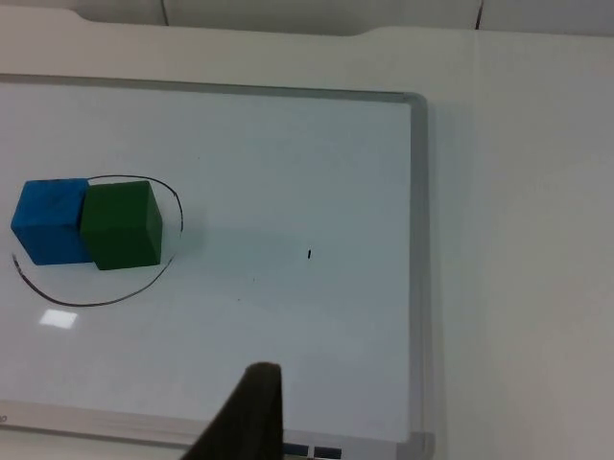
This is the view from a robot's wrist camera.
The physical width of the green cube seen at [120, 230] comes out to 6.7 cm.
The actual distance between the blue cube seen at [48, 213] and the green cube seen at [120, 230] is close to 5.9 cm.
